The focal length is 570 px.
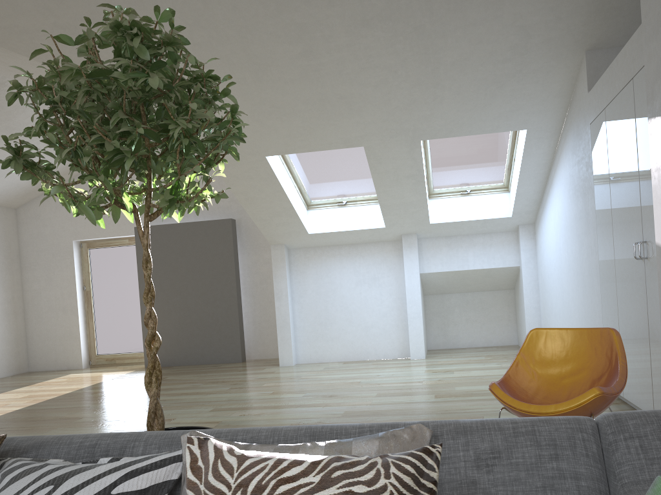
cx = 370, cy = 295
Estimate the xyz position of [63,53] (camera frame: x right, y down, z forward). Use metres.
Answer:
(-2.48, -1.96, 4.63)

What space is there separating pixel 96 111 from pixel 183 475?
1.28 meters

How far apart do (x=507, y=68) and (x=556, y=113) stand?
0.86 m

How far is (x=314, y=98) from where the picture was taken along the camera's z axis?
5.19 metres

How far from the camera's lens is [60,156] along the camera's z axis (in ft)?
5.59

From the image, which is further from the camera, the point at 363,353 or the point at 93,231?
the point at 93,231

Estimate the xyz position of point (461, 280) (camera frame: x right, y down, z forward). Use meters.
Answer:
(1.31, -0.21, 8.23)

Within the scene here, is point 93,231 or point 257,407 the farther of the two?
point 93,231

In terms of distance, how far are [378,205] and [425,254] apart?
3.16 ft

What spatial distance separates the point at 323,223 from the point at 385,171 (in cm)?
164

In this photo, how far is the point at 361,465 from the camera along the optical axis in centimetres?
114

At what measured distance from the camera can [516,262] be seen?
7.79m

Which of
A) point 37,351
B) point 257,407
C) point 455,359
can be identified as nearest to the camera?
point 257,407

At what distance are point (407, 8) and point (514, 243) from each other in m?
4.16

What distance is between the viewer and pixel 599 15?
14.3 ft

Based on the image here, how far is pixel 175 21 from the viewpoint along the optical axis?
435 cm

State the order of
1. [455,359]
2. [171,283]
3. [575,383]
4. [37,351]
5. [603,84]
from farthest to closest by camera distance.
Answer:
[37,351]
[171,283]
[455,359]
[603,84]
[575,383]

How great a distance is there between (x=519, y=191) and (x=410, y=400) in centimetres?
311

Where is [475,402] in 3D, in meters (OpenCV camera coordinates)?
(0.89, 0.91, 4.83)

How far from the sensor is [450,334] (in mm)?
8768

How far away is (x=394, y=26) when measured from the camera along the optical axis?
444 cm

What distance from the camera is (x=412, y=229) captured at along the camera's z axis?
7674mm

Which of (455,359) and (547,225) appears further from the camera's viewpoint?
(455,359)
